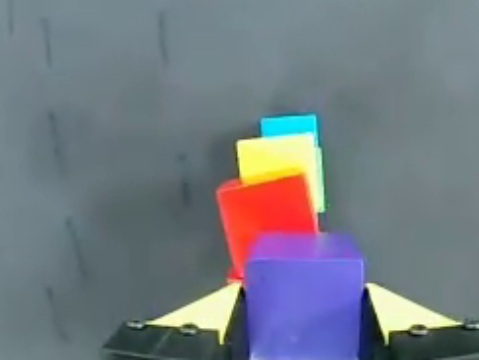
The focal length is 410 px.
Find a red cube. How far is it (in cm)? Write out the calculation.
Location: (267, 219)
Opposite edges: (224, 231), (314, 214)
Size in pixels = sqrt((314 - 224)**2 + (231 - 214)**2) = 92 px
True size ~ 3.0 cm
Depth = focal length * true size / size in pixels = 410 * 3.0 / 92 = 13.4 cm
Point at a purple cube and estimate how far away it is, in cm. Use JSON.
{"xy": [303, 298], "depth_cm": 9.2}
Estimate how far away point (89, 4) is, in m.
0.24
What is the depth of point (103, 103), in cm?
24.1
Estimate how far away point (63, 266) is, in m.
0.23
